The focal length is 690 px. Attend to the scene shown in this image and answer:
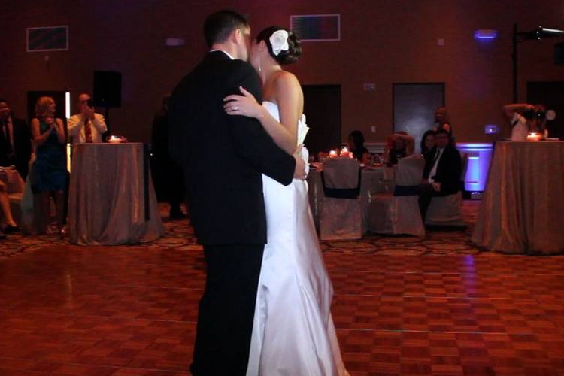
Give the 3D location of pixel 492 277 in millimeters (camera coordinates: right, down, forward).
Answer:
(1458, 616, 4784)

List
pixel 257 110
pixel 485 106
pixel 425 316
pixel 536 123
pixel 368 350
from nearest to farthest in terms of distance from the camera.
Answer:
pixel 257 110 → pixel 368 350 → pixel 425 316 → pixel 536 123 → pixel 485 106

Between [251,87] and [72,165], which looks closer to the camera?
[251,87]

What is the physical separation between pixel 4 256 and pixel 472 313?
12.9ft

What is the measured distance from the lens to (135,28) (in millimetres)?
11566

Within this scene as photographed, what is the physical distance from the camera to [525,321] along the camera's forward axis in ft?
11.9

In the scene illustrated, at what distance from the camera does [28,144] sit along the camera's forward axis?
339 inches

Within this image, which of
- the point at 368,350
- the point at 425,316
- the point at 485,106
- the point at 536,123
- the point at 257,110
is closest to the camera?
the point at 257,110

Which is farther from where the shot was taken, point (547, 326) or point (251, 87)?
point (547, 326)

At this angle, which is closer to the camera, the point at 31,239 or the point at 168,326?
the point at 168,326

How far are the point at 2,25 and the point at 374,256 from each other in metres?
9.19

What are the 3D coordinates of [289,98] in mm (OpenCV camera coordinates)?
(27, -313, 2393)

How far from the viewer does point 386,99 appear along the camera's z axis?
11.1 m

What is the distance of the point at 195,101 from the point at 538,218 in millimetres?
4176

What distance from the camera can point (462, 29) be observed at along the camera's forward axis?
35.6 ft

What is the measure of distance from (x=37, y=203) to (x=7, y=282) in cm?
261

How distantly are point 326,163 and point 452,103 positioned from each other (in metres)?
4.95

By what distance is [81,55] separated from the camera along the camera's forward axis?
11778 millimetres

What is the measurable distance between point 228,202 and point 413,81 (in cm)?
922

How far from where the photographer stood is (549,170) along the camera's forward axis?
18.2 ft

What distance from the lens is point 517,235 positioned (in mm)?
5709

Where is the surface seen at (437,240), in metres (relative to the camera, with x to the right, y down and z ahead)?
(1.49, 0.50, 6.64)

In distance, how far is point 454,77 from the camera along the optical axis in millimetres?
10905
